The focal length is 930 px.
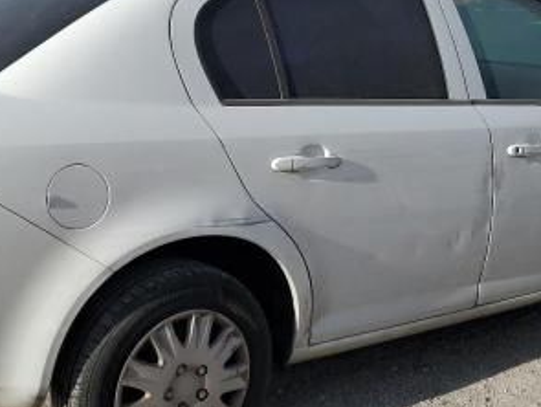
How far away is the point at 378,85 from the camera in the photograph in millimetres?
3152

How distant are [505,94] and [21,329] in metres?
2.03

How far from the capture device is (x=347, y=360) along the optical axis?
12.6ft

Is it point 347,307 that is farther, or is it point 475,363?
point 475,363

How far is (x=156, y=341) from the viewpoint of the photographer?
2642mm

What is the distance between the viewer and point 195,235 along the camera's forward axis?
8.59 feet

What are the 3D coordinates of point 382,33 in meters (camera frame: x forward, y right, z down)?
(3.22, 0.38, -0.58)

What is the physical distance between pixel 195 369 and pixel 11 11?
1.27 metres

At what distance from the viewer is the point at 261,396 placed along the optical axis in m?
2.93

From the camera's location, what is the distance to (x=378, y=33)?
321 cm

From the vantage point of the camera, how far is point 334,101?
3013 millimetres

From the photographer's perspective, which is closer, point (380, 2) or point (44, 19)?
point (44, 19)

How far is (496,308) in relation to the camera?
3.62 m

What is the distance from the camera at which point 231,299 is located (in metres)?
2.76

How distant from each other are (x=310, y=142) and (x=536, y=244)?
120 cm

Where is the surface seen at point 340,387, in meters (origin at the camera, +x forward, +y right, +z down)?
(3.56, 0.26, 0.70)

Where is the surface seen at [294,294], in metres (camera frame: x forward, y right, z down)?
(2.90, 0.07, 0.28)

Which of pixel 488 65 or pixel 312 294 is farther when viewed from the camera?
pixel 488 65

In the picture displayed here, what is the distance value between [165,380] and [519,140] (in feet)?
5.28

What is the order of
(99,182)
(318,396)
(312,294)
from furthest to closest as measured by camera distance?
(318,396), (312,294), (99,182)

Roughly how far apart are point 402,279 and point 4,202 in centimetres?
145

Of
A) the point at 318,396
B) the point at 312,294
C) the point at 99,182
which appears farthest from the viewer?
the point at 318,396

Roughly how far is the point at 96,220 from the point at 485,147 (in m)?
1.52
